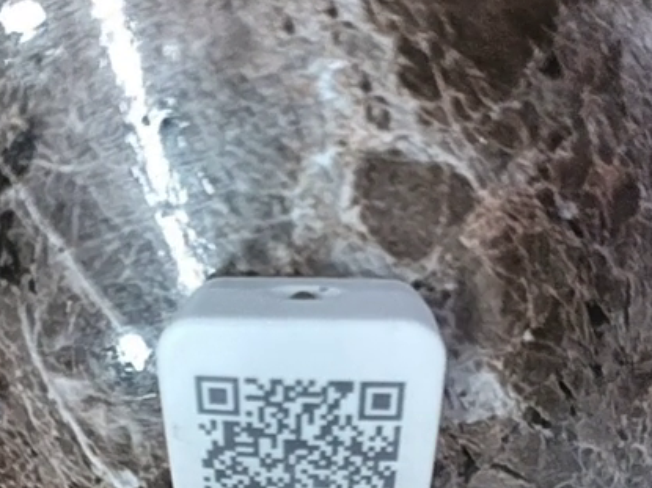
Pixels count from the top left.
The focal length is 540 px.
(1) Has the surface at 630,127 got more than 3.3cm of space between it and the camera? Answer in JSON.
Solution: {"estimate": true}
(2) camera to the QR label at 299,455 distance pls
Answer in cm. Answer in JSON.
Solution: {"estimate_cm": 6.1}
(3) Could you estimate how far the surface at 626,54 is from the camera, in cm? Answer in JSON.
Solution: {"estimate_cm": 6.9}
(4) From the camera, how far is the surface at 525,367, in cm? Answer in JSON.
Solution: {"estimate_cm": 8.1}
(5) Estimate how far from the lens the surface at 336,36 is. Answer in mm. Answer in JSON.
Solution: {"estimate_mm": 71}
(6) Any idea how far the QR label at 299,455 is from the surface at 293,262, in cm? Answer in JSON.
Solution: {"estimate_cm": 2.9}
